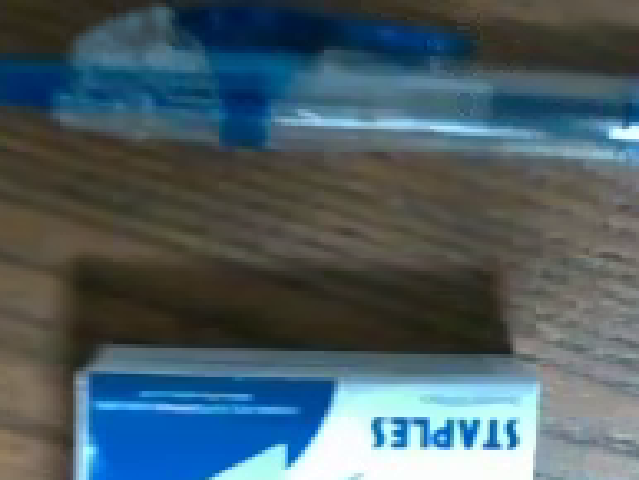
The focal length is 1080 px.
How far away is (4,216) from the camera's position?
0.430 feet

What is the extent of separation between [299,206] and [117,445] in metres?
0.04

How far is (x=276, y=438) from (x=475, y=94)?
45 millimetres

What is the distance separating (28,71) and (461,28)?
0.05 meters

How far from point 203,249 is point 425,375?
1.24 inches

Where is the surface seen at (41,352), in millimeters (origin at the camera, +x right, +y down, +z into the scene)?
(-35, 14, 133)

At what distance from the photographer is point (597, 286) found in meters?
0.14

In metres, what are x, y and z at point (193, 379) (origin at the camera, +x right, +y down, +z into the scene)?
(-0.014, 0.016, 0.120)

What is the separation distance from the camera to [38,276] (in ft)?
0.43

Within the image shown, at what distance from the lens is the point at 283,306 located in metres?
0.13

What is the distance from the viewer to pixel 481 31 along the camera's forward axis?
13.1cm

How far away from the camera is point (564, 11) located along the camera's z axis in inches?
5.17

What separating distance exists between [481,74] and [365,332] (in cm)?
3.5

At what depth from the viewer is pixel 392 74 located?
12.3cm

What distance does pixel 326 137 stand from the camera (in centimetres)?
12.4

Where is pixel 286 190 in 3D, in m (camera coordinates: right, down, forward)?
(-0.004, -0.006, 0.132)

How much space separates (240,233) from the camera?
132 mm

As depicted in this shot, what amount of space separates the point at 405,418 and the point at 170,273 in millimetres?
35
